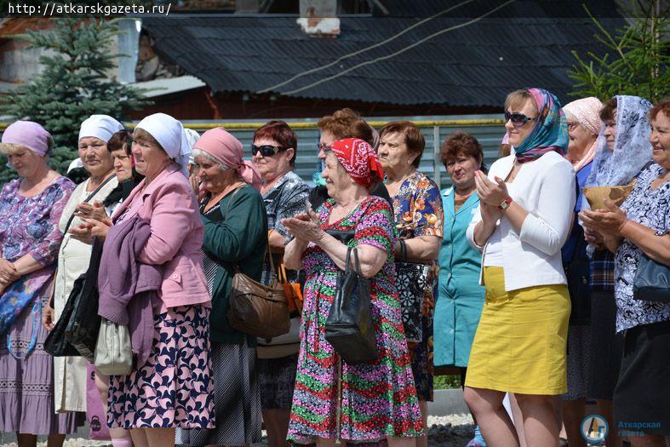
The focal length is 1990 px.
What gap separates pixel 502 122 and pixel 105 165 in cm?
647

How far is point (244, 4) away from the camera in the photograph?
42.2 m

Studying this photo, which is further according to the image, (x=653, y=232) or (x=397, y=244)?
(x=397, y=244)

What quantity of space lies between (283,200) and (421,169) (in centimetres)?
613

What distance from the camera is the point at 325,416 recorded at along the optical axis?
32.9 feet

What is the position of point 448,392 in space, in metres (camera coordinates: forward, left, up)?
(16.89, -0.96, -1.43)

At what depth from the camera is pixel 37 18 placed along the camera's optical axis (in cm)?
2972

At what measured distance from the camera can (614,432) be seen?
11250mm

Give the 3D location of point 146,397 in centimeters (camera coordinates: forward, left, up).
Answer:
(987, 94, -86)

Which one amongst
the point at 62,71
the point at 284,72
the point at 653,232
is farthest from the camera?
the point at 284,72

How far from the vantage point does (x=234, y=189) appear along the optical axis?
1153 cm

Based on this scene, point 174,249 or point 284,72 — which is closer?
point 174,249

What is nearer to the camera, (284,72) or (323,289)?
(323,289)

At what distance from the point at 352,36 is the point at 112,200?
2467cm

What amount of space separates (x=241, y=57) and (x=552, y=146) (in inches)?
945

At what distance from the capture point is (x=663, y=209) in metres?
9.40

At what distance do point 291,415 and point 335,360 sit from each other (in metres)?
0.37

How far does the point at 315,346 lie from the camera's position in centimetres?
1027

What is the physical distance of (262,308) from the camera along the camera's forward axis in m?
11.1

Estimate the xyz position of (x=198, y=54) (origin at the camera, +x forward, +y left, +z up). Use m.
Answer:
(33.19, 2.27, 2.82)

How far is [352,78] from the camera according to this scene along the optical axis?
34125 mm

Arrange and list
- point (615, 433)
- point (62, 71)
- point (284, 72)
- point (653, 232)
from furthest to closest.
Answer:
point (284, 72), point (62, 71), point (615, 433), point (653, 232)

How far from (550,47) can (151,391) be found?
2929 cm
